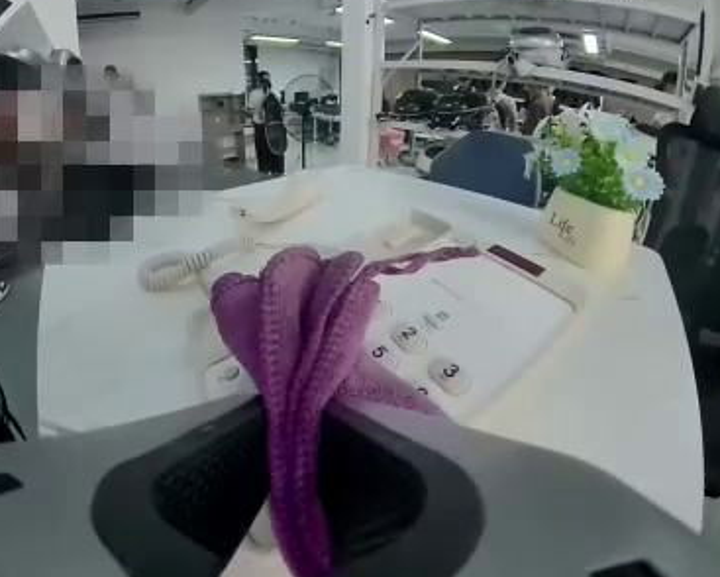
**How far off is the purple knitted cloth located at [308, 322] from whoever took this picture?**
0.100 meters

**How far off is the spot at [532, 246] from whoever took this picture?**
0.384 meters

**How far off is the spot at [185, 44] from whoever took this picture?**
3.143 meters

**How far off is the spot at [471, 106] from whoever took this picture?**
1.625 meters

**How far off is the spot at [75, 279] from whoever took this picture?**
0.234 meters

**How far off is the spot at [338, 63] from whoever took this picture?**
4.734 meters

